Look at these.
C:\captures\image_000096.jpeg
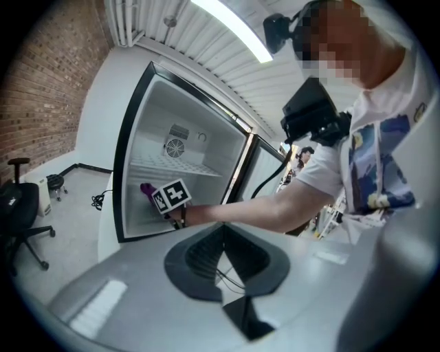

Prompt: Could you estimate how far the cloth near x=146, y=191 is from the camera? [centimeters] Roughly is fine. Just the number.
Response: 33

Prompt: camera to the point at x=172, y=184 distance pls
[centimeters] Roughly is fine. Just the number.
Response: 25

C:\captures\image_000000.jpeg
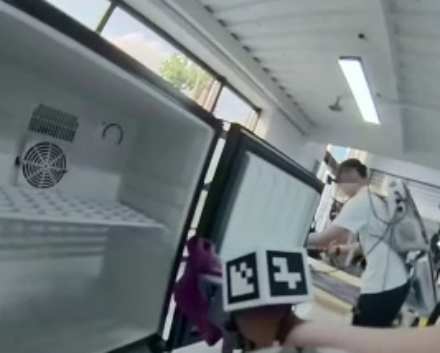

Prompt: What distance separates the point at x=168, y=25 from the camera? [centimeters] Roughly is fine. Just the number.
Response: 268

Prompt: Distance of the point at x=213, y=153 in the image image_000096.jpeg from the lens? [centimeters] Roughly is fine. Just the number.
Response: 48

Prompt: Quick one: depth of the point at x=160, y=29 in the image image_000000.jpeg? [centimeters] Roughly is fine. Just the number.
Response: 279

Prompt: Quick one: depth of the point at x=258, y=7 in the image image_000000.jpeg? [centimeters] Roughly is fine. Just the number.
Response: 227

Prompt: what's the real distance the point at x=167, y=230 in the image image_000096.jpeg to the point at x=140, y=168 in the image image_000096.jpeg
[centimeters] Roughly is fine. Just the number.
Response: 26

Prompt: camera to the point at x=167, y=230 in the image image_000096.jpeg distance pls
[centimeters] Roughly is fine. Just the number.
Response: 29

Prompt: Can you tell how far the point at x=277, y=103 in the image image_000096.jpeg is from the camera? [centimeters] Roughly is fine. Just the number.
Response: 212

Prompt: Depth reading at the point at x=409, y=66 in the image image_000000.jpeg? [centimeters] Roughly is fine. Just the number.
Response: 190

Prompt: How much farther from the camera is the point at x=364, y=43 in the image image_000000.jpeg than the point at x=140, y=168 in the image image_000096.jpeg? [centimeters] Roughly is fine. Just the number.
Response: 166

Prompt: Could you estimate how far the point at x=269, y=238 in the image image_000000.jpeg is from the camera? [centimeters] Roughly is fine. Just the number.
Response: 55

